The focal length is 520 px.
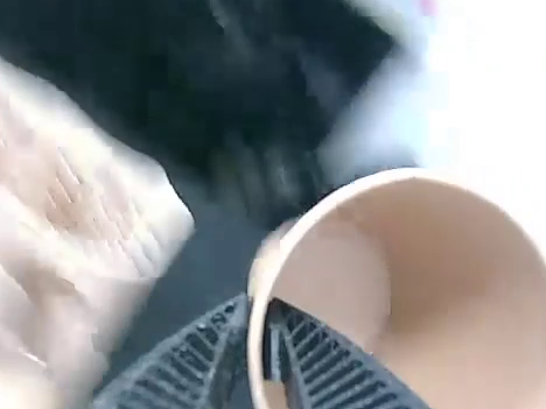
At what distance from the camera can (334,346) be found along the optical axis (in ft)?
0.354

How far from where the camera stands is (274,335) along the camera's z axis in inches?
4.69

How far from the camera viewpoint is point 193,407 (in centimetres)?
9.1

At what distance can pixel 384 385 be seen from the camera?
96 mm

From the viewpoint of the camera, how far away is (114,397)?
3.65 inches

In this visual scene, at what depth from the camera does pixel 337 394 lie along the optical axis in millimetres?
94

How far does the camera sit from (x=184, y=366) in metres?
0.101

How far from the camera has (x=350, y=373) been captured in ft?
0.324

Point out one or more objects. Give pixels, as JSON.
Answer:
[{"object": "paper cup", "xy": [427, 315]}]
